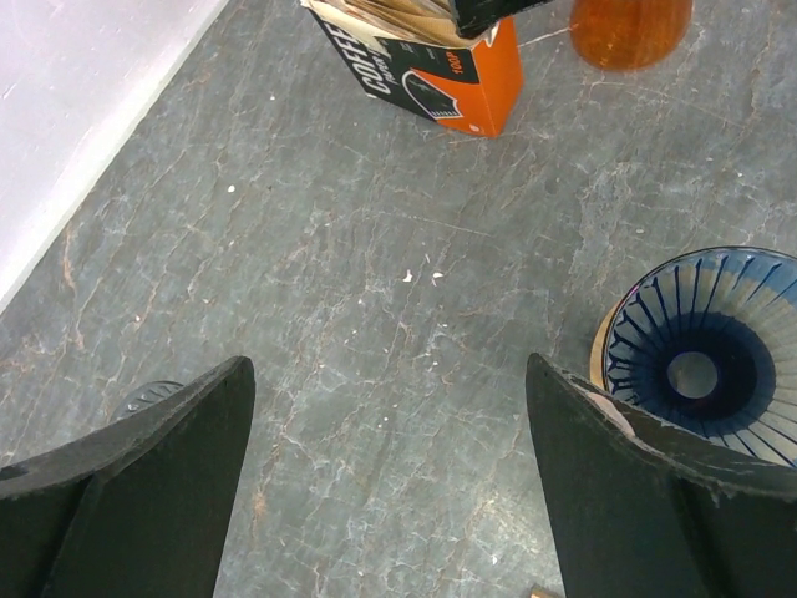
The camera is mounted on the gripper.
how far forward along the gripper's pointing direction is the filter at pixel [744, 354] relative to the finger tips
1) 58 mm
2) 97 mm
1
Left or right: which way must the jaws travel to line up with the orange box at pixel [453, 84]?
1) left
2) right
2
Which direction and how far sideways to align the fingertips with the filter at pixel [744, 354]?
1) 166 mm right
2) 166 mm left
1
How far does the hand have to reach forward to get level with the orange box?
1) 286 mm
2) 561 mm
1
